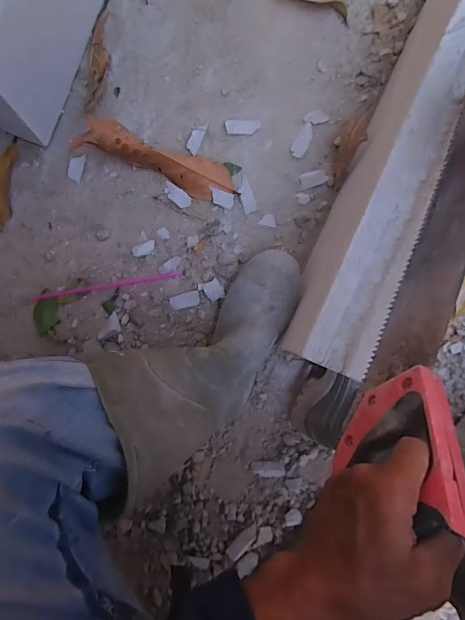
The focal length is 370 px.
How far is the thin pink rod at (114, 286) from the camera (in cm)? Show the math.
Edges: (29, 299), (181, 273)
True size ≈ 24.9 cm
Size in pixels = √((181 − 29)² + (299 − 273)²) = 154 px
Depth = focal length × true size ÷ size in pixels = 370 × 24.9 ÷ 154 = 59.8 cm
